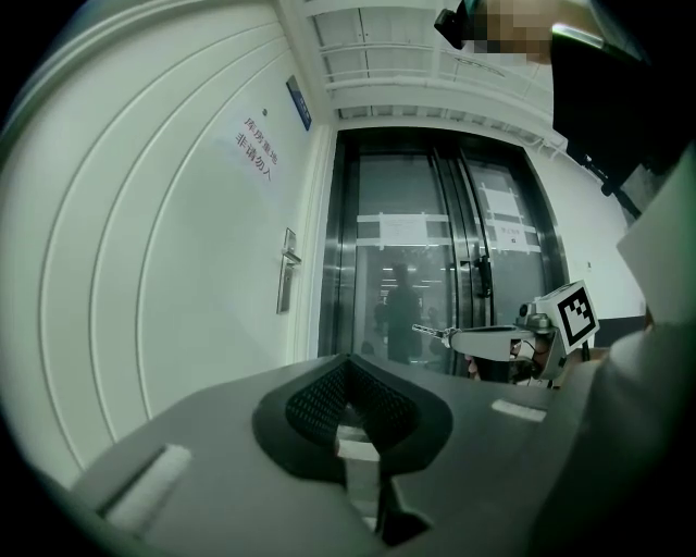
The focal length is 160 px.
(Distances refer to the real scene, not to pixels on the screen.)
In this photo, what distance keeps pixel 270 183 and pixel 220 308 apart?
42.2 cm

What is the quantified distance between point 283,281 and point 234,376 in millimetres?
356

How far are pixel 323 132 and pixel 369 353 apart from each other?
57.05 inches

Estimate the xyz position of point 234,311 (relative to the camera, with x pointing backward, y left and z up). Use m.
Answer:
(-0.370, 0.290, -0.093)

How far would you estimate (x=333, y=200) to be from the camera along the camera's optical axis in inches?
41.73

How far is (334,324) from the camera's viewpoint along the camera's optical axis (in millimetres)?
966

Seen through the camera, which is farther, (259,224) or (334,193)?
(334,193)

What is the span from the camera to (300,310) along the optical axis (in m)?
0.675

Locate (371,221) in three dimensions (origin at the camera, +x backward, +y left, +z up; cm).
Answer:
(-112.3, -17.2, 38.6)

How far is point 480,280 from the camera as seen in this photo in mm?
903

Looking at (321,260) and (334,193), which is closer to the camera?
(321,260)

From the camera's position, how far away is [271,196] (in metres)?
0.500

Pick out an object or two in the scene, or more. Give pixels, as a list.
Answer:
- key (427, 332)

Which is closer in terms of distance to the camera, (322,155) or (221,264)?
(221,264)

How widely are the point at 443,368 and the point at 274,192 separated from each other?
4.225 feet

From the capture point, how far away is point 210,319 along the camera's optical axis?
29.7 centimetres

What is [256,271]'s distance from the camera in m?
0.457

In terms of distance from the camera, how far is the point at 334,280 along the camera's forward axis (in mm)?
1040
